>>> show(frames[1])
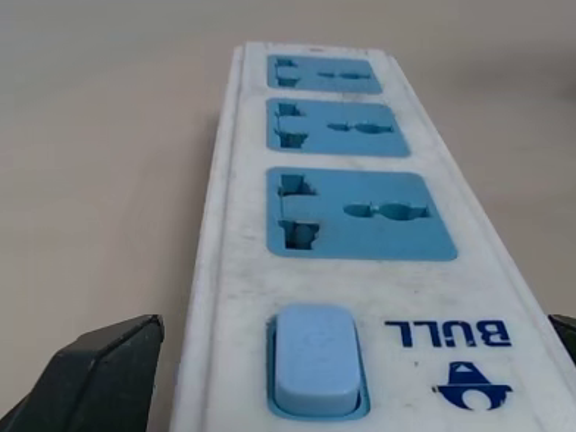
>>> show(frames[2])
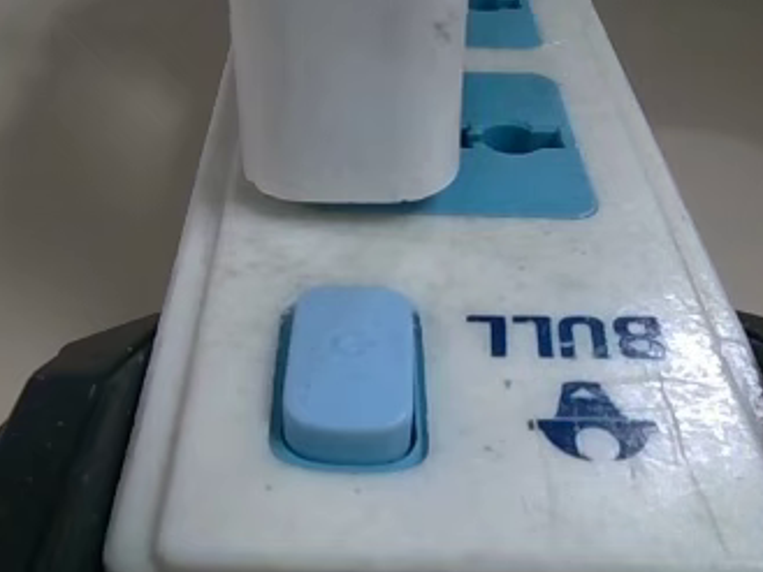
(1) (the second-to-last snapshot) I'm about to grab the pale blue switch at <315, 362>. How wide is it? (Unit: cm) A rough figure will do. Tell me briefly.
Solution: About 1 cm.
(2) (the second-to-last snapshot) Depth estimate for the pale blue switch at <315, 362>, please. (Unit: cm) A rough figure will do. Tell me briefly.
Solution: The pale blue switch at <315, 362> sits about 8 cm away.
